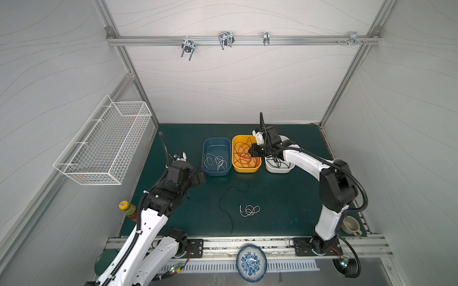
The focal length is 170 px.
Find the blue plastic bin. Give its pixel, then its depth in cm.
(216, 154), 106.2 cm
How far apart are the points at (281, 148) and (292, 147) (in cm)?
4.1
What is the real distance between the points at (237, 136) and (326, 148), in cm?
57.4
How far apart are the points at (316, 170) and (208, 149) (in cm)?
68.8
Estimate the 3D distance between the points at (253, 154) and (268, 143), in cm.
10.9
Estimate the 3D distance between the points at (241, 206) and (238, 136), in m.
0.413
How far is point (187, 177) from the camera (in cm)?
56.3
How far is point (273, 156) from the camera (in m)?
0.686
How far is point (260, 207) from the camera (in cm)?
85.7
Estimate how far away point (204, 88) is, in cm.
104.4
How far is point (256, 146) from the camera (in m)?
0.835
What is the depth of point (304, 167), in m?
0.580
